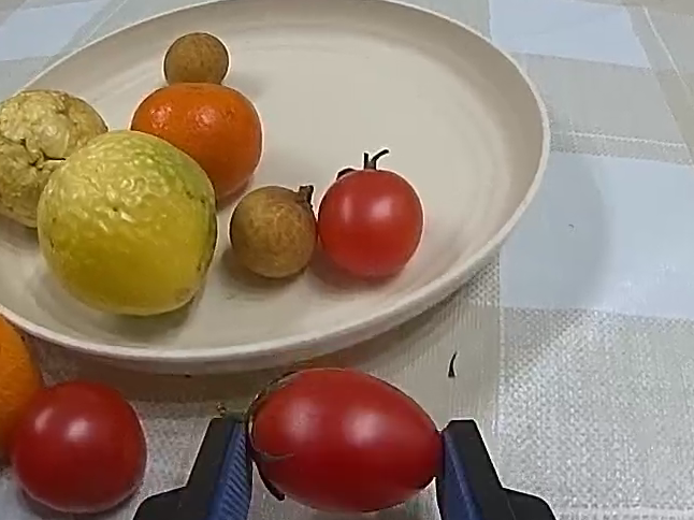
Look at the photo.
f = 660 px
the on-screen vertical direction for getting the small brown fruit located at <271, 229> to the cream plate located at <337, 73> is up
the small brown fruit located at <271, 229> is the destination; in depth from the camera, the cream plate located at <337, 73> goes closer
